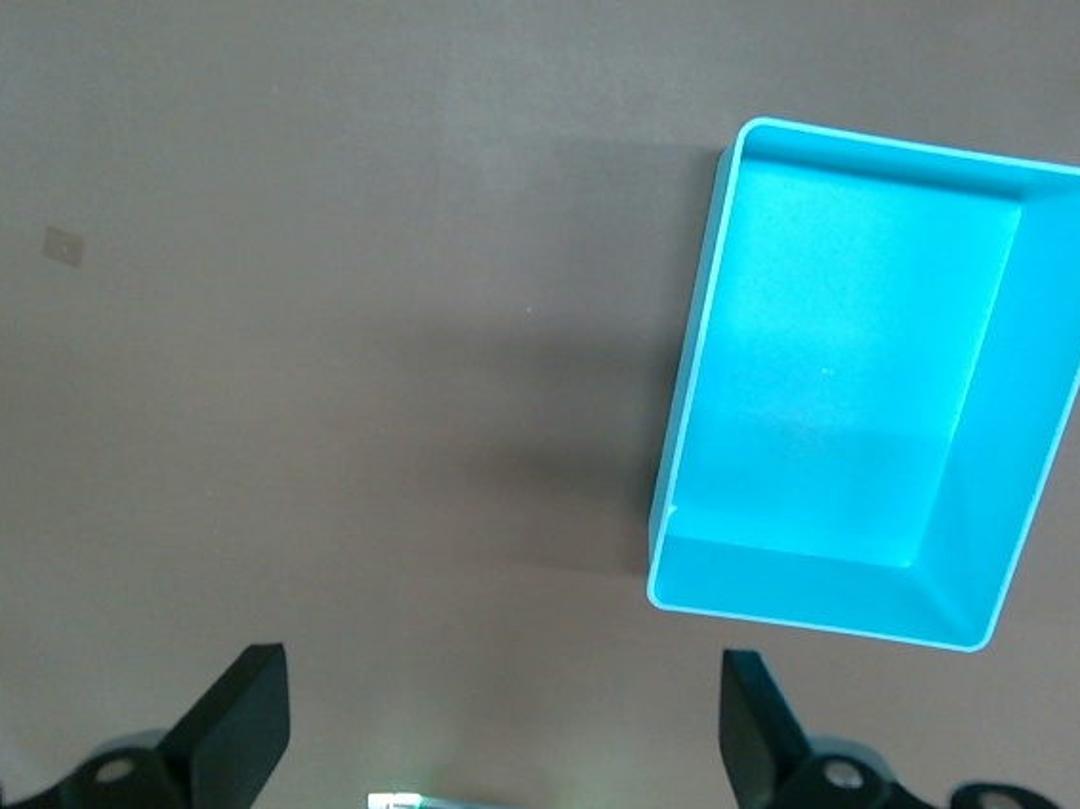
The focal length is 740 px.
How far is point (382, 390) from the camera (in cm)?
57.1
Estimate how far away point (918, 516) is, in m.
0.584
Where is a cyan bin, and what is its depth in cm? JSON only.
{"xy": [893, 432], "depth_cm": 56.8}
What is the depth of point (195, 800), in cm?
11.3
